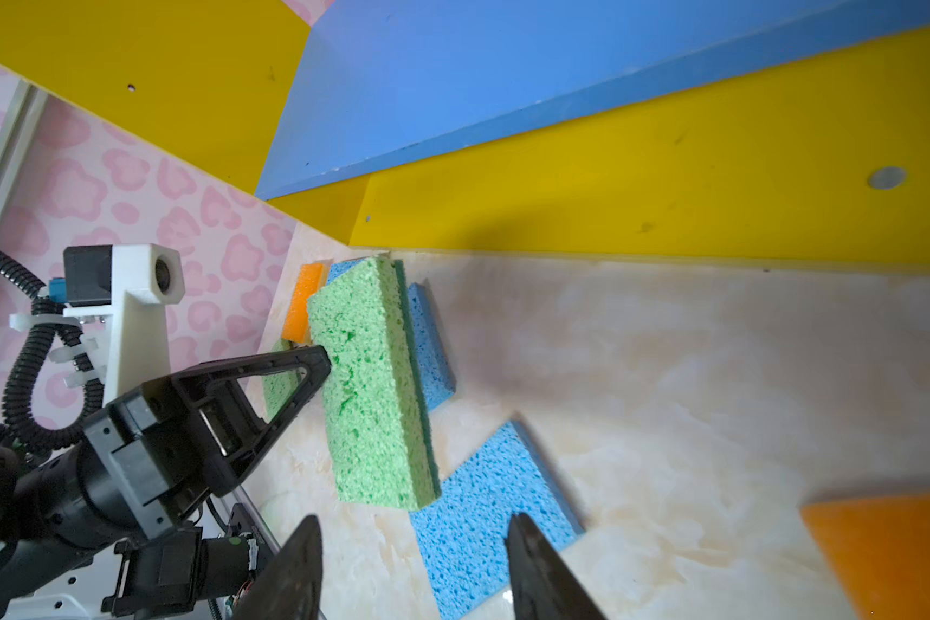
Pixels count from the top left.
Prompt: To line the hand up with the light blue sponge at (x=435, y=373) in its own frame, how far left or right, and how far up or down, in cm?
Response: 2 right, then 9 down

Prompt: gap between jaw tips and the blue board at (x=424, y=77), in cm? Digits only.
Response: 20

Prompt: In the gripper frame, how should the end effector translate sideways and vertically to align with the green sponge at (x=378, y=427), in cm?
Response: 2 left, then 4 down

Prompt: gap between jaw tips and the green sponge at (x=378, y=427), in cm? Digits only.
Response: 9

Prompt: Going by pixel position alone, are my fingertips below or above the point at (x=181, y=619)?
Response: above

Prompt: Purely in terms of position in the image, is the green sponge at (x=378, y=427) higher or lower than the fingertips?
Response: higher

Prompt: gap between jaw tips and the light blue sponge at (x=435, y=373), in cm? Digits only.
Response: 22

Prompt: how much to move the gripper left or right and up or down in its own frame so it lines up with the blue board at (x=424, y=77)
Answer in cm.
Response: 1 right, then 11 up

